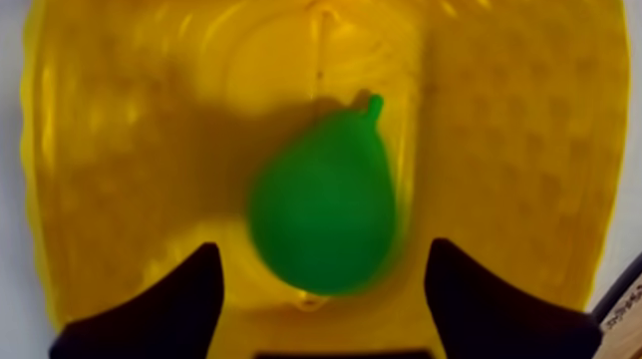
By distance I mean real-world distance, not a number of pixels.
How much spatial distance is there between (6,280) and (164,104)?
188 millimetres

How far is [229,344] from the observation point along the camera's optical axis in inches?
8.70

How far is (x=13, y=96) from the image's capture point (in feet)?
0.572

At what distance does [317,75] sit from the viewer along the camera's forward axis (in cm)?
19.1

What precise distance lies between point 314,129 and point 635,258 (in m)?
0.307

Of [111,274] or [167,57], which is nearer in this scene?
[111,274]

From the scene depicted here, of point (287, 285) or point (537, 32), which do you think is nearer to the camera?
point (537, 32)

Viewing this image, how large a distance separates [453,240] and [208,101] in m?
0.146

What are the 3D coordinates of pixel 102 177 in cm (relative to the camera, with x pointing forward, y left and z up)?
(12.2, 7.8, 0.1)

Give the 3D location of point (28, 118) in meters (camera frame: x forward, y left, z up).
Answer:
(0.081, 0.079, 0.017)

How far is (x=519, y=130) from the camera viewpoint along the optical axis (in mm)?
151

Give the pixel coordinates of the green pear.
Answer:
(324, 207)

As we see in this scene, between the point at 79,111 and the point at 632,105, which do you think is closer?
the point at 79,111

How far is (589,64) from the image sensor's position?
4.38 inches

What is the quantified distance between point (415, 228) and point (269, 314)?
0.102 meters

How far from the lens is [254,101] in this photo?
0.190m

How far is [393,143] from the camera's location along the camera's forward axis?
20.5cm

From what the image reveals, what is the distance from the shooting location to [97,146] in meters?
0.117
